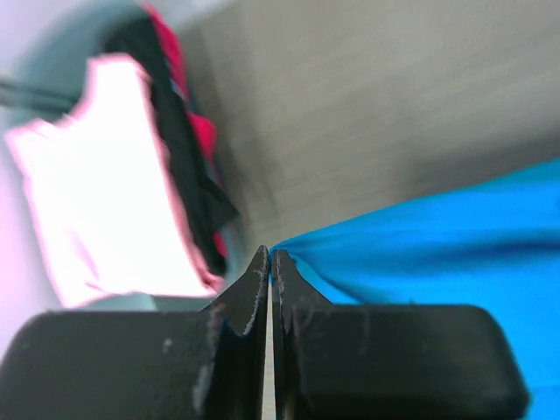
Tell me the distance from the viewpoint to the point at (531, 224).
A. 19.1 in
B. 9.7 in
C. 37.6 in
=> B
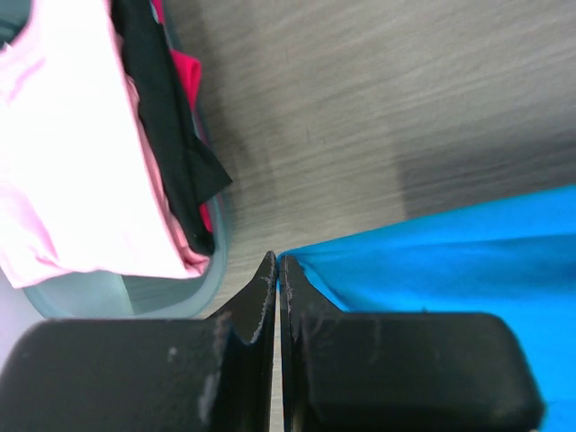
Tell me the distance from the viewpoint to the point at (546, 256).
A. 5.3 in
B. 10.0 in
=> B
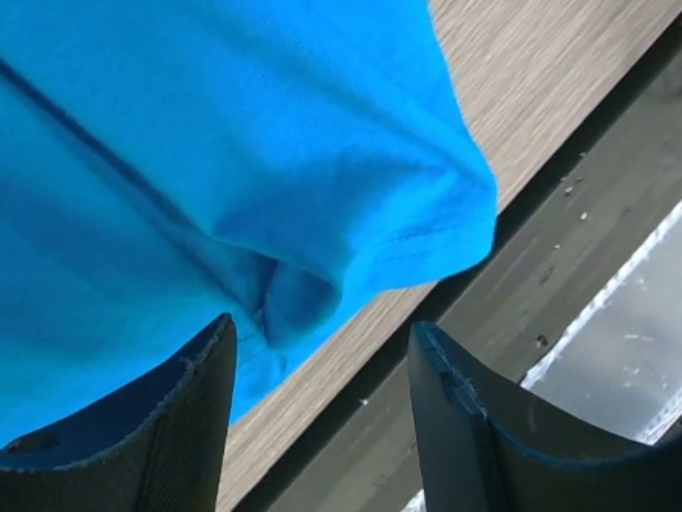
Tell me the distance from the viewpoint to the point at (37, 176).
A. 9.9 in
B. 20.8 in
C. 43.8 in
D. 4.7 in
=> D
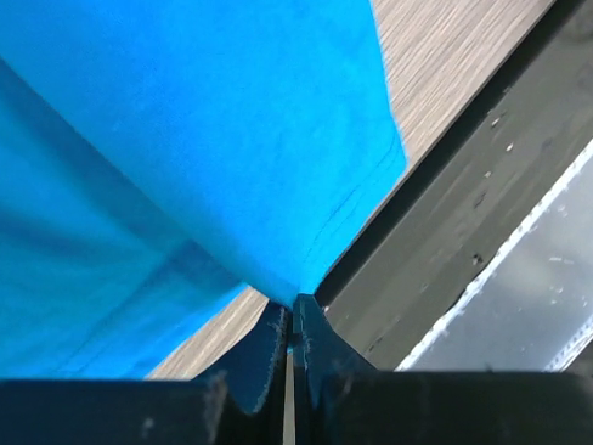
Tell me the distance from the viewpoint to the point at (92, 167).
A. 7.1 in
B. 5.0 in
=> B
